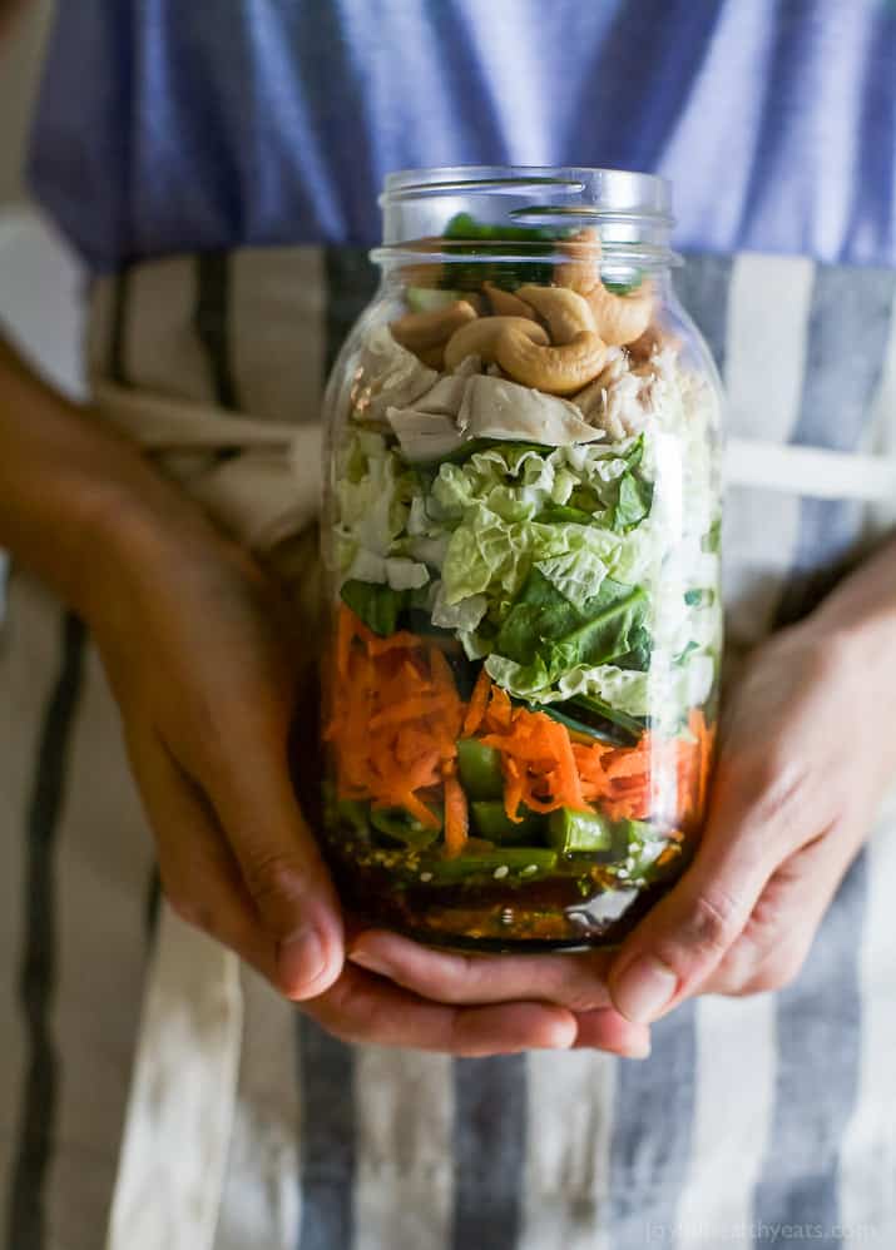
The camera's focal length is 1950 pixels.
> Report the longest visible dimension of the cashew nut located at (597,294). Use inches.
1.1
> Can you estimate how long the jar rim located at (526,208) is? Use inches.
2.5
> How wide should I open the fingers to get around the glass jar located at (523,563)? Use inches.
3.4
